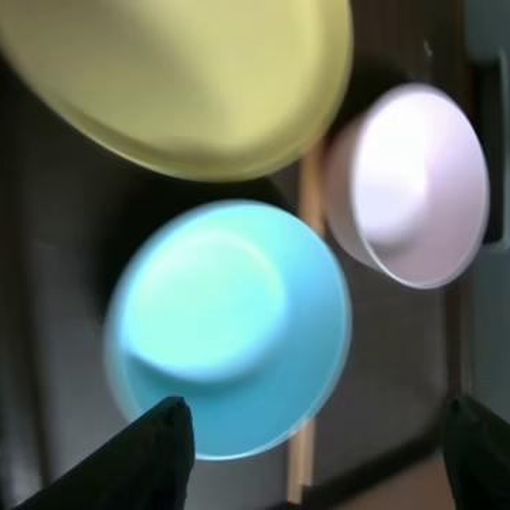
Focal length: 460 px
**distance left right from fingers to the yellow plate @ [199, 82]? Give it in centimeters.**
Best guess: 6.0cm to the left.

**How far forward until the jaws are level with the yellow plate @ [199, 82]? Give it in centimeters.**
About 18.6cm along the axis.

